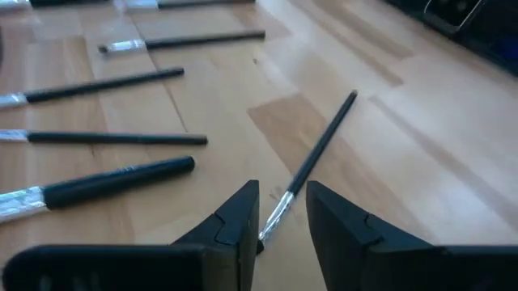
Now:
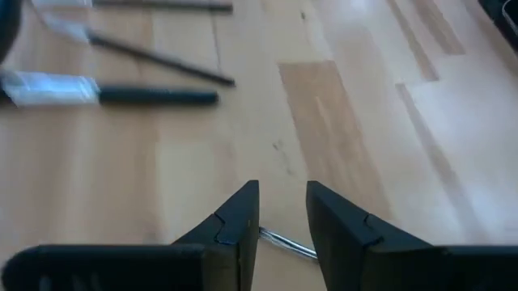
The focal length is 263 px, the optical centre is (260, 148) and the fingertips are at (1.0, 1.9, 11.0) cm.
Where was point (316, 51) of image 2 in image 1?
[279, 88]
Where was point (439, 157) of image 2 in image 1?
[441, 151]
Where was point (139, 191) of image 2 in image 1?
out of view
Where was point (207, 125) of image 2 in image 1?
[187, 194]
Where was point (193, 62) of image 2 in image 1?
[155, 132]
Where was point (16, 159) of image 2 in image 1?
out of view
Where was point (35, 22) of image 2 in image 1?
out of view
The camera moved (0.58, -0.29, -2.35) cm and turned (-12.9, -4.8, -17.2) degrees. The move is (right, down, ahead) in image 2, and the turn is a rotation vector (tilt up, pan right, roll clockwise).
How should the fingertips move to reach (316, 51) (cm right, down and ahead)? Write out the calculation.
Match in image 1: (279, 88)
Lens distortion: small
With the camera's turn undone = (279, 88) rotated by (12.9, 4.8, 17.2) degrees = (331, 34)
Shift in y = 34 - 51 = -17 px
Pixels from centre = 34 - 148 = -114 px
Depth = (focal length * move down - pixels from centre * move ahead) / shift = (263 * (-0.29) - (-114) * (-2.35)) / (-17) = (-76.27 - 267.9) / (-17) = -344.17 / (-17) = 20.2 cm
Right of the camera = (x - centre x) * depth / focal length = (316 - 260) * 20.2 / 263 = 4.3 cm
Down from the camera = (y - centre y) * depth / focal length = (51 - 148) * 20.2 / 263 = -7.5 cm
From the fingertips = (right, down, depth) - fingertips = (4.3, -7.5, 20.2) - (1.0, 1.9, 11.0) = (3.3, -9.4, 9.2) cm
Between the fingers? no
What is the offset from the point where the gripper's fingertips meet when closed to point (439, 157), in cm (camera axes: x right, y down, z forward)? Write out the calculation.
Match in image 1: (441, 151)
Lens distortion: small
With the camera's turn undone = (441, 151) rotated by (12.9, 4.8, 17.2) degrees = (474, 151)
Shift in x = 474 - 439 = 35 px
Pixels from centre = 474 - 260 = 214 px
Depth = (focal length * move right - pixels from centre * move ahead) / shift = (263 * 0.58 - 214 * (-2.35)) / 35 = (152.54 - (-502.9)) / 35 = 655.44 / 35 = 18.7 cm
Right of the camera ≈ 12.9 cm
Down from the camera ≈ 0.6 cm
From the fingertips = (right, down, depth) - fingertips = (12.9, 0.6, 18.7) - (1.0, 1.9, 11.0) = (11.9, -1.3, 7.7) cm
Between the fingers? no
